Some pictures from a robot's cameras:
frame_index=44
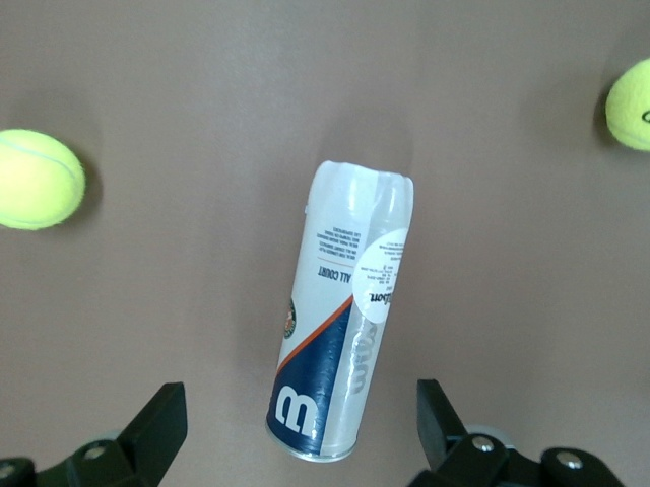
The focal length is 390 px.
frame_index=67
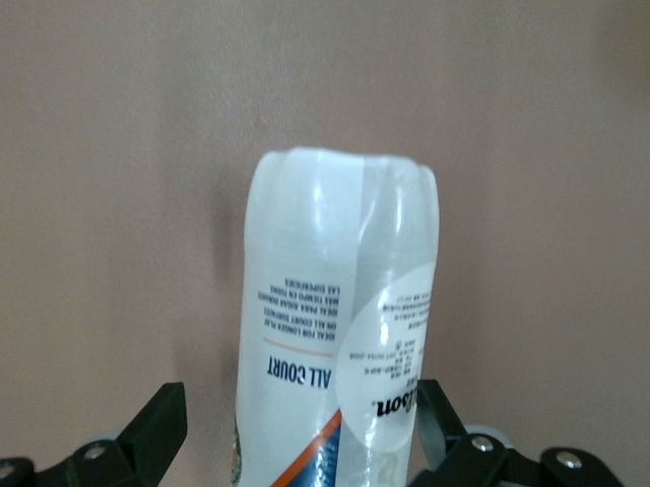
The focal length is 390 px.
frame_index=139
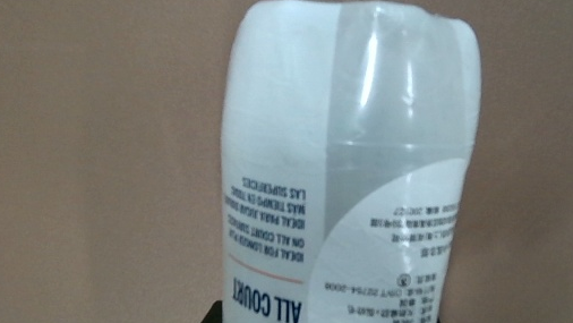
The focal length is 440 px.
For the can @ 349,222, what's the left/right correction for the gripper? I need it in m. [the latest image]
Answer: 0.01 meters to the right
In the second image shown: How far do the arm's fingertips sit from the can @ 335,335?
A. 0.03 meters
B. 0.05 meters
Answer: B. 0.05 meters
